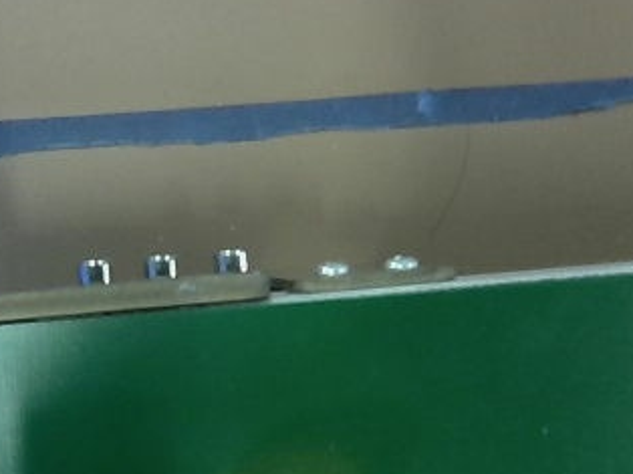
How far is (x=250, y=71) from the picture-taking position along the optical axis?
0.858 ft

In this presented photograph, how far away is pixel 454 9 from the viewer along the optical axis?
27.1cm

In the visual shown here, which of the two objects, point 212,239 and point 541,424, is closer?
point 541,424

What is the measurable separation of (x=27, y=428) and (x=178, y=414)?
0.03m

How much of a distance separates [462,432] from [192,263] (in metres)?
0.10

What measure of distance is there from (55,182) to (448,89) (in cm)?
11.3

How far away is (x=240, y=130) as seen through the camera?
26.1 cm

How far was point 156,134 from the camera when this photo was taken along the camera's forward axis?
25.7cm

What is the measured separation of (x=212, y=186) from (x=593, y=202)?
108 millimetres

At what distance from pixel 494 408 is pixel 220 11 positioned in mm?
132

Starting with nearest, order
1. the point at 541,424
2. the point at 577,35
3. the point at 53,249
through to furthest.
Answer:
the point at 541,424 < the point at 53,249 < the point at 577,35

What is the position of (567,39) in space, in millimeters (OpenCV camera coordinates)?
(70, -55, 277)

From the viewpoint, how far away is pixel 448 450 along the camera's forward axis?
196 mm

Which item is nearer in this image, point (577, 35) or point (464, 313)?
point (464, 313)

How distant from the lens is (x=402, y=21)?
0.882 ft

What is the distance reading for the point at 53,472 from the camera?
0.18m

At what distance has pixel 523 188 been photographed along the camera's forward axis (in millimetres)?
274

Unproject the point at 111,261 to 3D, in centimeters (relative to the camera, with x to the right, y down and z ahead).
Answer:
(-5.6, 0.7, 25.4)

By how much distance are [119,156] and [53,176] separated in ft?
0.06

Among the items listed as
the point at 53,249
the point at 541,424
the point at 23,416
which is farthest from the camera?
the point at 53,249

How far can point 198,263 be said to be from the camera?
0.846 feet

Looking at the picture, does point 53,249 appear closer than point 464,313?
No

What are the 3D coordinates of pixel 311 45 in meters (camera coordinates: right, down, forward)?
(-0.002, -0.053, 0.264)
